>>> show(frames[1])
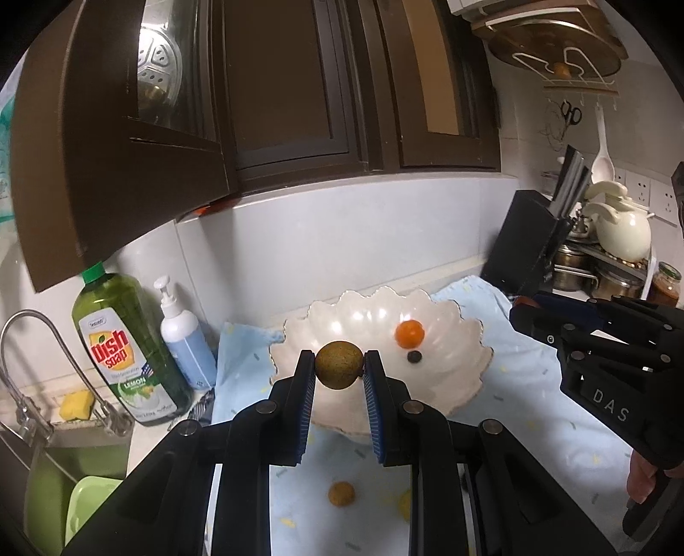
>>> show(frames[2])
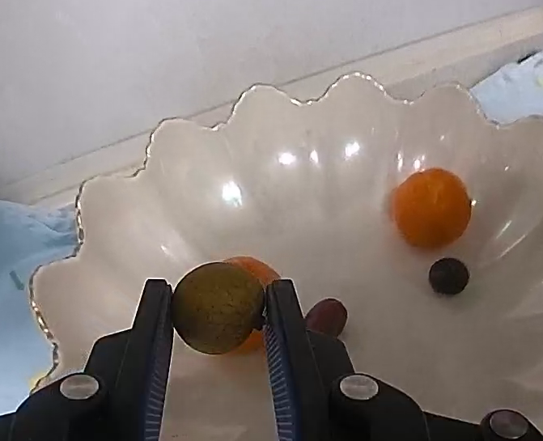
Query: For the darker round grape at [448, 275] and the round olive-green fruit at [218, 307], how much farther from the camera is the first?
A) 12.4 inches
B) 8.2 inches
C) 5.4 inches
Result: C
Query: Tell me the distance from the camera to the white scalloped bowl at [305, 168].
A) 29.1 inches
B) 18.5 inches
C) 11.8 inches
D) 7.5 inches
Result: C
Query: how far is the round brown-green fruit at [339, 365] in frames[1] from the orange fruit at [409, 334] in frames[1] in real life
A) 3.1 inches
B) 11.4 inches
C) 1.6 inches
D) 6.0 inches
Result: B
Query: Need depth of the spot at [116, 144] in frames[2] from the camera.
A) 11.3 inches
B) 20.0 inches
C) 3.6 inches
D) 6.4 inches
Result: A
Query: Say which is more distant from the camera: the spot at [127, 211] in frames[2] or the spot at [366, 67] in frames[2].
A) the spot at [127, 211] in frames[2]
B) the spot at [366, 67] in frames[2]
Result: B
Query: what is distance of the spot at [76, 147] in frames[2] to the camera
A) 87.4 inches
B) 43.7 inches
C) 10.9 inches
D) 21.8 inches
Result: C
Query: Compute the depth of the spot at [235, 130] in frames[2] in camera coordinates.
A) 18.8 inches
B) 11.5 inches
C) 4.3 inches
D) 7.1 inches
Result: B
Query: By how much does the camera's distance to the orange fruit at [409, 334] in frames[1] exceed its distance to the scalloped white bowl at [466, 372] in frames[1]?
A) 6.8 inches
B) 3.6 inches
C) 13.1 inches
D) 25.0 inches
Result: B
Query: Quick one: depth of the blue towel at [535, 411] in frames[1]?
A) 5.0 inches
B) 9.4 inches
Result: B
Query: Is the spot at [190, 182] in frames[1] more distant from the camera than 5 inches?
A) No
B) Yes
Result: B
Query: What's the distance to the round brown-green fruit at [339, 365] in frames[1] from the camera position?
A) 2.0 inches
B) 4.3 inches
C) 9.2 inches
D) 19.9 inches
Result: B
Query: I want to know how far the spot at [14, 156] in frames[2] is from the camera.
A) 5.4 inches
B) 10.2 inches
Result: B
